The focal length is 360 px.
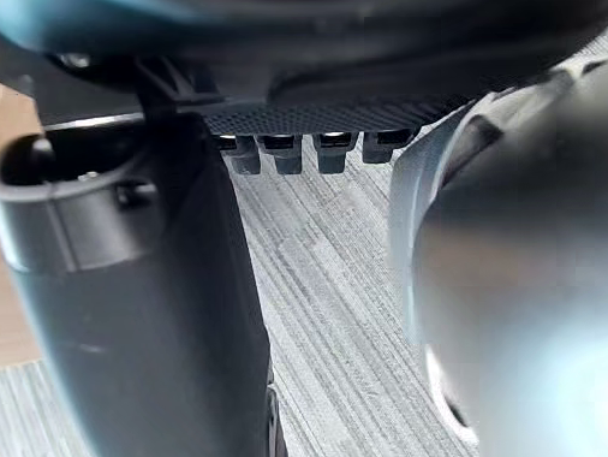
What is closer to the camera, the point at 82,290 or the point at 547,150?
the point at 82,290

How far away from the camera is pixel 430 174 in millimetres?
94

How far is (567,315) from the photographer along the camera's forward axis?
67 millimetres

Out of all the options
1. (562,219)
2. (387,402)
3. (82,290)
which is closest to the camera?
(82,290)

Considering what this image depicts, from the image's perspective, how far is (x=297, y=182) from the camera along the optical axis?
685 mm

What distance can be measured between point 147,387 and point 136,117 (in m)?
0.037

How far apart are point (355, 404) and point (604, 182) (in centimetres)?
64.0

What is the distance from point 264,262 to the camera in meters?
0.720

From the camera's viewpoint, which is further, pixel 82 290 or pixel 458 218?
pixel 458 218

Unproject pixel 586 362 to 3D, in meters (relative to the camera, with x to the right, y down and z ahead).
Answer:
(0.049, 0.023, 0.064)

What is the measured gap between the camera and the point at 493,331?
7.7 cm

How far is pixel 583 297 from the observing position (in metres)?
0.066

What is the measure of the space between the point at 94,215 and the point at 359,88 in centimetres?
4.1

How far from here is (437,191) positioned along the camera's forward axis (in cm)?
9.2

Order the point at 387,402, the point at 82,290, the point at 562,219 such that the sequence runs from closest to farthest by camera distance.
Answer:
the point at 82,290, the point at 562,219, the point at 387,402

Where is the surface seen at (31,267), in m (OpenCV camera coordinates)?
(-0.032, 0.005, 0.041)

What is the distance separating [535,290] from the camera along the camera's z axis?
71 millimetres

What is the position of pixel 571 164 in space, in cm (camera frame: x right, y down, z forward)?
(5.1, -1.2, 7.1)

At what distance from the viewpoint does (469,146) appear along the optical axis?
0.287 ft

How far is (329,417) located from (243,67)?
2.297 feet

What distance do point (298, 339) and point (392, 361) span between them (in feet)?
0.579

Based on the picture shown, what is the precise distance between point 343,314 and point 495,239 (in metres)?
0.580

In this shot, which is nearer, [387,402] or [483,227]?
[483,227]
